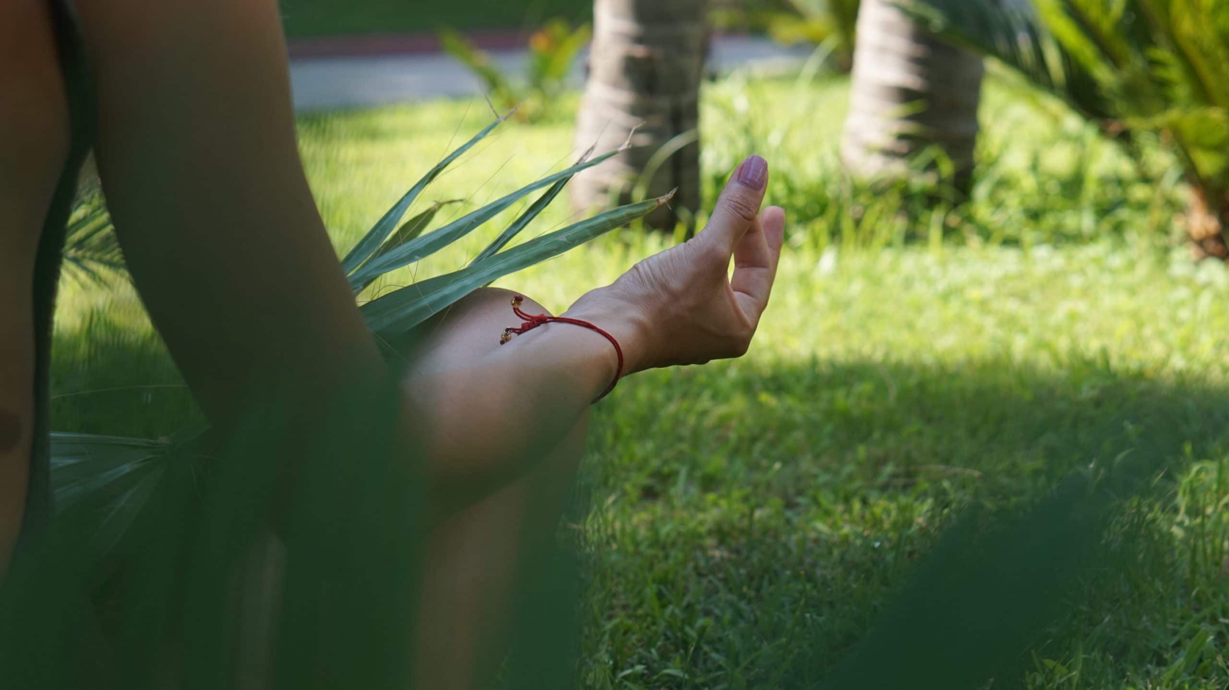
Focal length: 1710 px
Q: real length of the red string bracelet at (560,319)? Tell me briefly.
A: close to 7.2 cm
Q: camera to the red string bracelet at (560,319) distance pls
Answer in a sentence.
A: I'd estimate 101.5 cm.
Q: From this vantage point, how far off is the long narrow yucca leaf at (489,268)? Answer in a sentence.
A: Its depth is about 108.8 cm.
